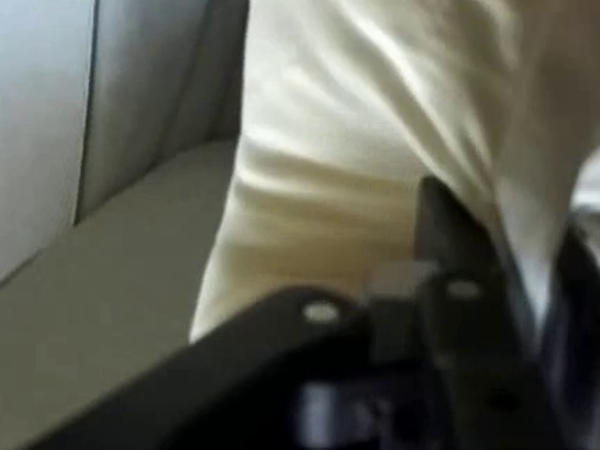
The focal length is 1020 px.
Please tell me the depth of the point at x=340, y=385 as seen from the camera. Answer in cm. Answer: That's 12.1 cm.
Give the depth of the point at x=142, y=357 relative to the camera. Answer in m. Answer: About 0.486 m.
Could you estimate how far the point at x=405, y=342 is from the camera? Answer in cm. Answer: Close to 12.0 cm.
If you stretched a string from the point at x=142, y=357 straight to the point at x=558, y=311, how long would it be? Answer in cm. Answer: It comes to 36.1 cm.
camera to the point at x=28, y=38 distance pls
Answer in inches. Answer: Estimated at 22.6 in.
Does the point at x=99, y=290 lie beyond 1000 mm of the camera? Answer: Nope
